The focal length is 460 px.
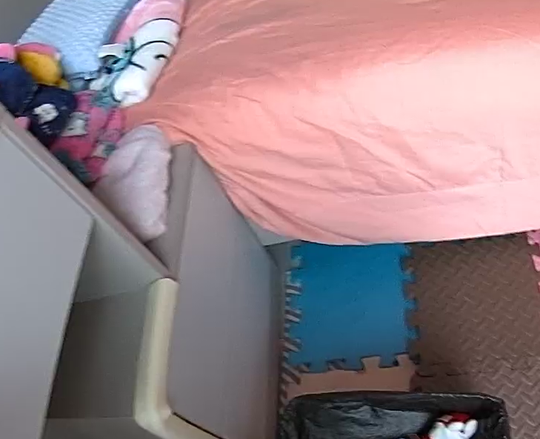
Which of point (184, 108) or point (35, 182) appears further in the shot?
point (184, 108)

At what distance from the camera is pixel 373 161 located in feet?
2.397

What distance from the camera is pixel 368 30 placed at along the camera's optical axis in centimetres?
68.5

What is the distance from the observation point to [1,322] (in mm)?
303

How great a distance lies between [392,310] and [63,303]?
657 mm

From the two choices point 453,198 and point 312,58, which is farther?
point 453,198

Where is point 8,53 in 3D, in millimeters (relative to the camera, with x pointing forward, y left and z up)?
(592, 385, 282)

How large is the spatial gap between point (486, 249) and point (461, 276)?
0.083 metres

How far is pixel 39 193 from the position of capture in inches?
14.98

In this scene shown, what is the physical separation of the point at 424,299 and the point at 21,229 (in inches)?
28.87

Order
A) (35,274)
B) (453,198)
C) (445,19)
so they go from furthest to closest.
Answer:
(453,198) > (445,19) > (35,274)

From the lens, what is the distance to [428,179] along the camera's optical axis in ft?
2.442

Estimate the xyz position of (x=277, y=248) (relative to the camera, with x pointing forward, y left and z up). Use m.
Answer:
(1.023, -0.017, -0.064)

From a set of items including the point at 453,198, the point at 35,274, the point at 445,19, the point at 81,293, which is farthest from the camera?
the point at 453,198

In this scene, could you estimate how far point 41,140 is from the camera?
0.604m

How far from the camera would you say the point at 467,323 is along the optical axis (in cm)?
78.3

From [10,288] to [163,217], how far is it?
31.2 centimetres

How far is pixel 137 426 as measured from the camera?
17.98 inches

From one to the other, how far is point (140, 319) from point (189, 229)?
16.4 centimetres

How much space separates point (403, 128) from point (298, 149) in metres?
0.171

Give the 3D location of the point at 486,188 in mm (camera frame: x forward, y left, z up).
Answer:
(740, -381, 70)

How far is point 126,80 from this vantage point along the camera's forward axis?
758 mm

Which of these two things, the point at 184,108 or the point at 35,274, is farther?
the point at 184,108
